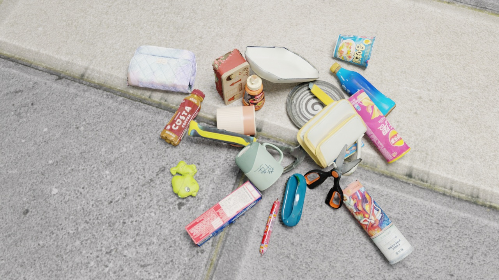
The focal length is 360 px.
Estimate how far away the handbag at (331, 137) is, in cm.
93.0
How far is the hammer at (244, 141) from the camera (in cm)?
96.7
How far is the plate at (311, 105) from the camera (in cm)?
105.8
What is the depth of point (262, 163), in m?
0.882
